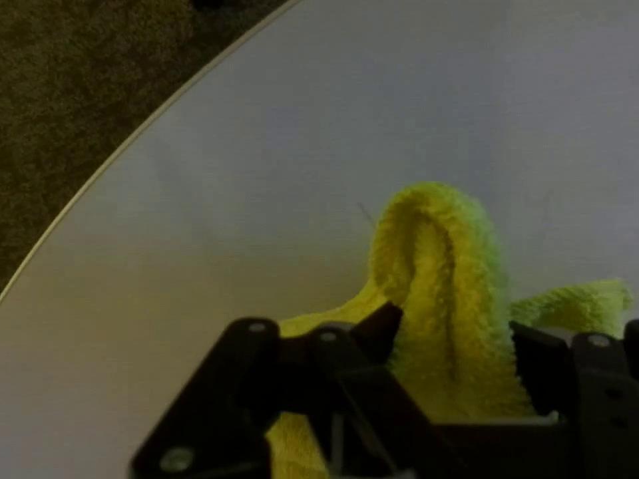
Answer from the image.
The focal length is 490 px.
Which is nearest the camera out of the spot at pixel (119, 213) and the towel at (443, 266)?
towel at (443, 266)
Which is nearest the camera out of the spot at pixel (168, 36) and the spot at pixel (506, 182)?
spot at pixel (506, 182)
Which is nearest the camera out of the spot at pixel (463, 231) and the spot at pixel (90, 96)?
spot at pixel (463, 231)
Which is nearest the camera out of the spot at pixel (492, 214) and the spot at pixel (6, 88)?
spot at pixel (492, 214)
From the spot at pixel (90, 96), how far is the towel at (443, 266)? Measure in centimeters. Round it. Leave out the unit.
103
